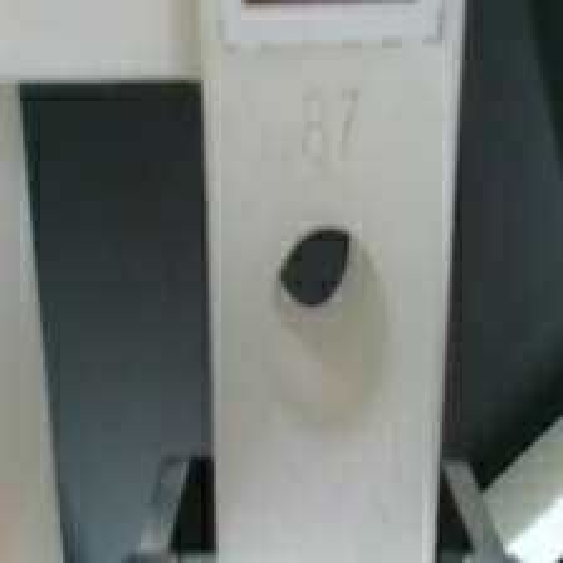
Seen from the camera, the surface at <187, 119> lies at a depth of 20.9 cm.
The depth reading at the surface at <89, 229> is 21.4 cm.
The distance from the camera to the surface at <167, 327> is 22.2 cm.
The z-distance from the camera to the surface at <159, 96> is 20.6 cm.
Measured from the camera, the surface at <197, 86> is 20.7 cm away.
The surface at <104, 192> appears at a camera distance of 21.2 cm.
